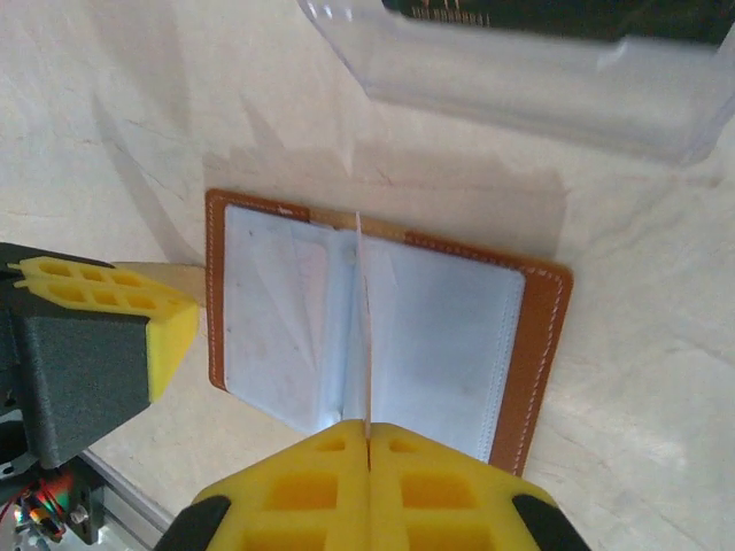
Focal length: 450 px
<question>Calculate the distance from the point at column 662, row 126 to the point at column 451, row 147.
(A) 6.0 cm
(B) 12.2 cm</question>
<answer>A</answer>
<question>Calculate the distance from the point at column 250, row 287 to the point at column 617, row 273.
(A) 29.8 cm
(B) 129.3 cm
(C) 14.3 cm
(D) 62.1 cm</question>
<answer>C</answer>
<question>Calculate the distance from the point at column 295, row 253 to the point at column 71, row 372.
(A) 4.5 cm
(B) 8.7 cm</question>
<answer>B</answer>
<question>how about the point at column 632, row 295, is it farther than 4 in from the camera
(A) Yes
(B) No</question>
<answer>A</answer>
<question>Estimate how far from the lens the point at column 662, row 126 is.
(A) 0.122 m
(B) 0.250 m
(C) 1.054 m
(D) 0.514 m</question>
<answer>A</answer>
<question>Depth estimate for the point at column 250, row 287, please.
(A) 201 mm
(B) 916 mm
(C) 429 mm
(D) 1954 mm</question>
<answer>A</answer>
